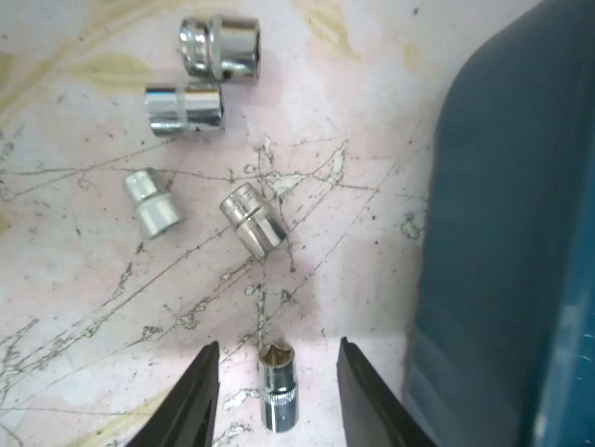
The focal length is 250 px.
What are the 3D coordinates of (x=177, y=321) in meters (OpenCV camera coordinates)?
(-0.054, 0.041, 0.110)

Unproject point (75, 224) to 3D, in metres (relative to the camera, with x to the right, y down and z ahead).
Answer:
(-0.091, 0.000, 0.096)

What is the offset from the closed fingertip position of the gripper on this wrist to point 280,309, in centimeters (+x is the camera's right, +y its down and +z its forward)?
(-0.1, -1.1, 2.2)

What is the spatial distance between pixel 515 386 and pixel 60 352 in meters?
0.16

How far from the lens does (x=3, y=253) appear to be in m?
0.09

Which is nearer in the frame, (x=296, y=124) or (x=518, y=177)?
(x=518, y=177)

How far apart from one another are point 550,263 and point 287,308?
0.09m

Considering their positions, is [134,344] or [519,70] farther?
[134,344]

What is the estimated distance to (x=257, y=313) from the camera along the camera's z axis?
0.12 meters

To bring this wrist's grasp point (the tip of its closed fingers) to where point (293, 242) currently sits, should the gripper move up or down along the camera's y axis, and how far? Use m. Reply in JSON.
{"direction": "up", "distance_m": 0.040}

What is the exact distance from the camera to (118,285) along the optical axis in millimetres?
103

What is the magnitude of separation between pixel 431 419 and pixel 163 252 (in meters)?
0.13

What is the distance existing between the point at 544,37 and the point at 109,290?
0.534 ft

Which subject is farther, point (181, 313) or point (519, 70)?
point (181, 313)

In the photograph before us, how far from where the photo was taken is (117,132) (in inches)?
3.71

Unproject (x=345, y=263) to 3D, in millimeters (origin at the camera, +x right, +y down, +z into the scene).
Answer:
(22, 17, 120)

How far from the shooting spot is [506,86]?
77 mm

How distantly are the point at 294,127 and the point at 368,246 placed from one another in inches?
2.40

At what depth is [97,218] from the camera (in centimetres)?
9.8

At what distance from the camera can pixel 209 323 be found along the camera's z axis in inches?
4.44

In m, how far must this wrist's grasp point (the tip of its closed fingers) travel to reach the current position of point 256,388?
0.04

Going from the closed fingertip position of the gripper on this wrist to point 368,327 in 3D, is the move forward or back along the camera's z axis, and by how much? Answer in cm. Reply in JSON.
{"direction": "forward", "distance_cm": 3.1}

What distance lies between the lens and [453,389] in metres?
0.09

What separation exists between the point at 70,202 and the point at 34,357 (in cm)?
6.6

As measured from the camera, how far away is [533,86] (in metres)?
0.07
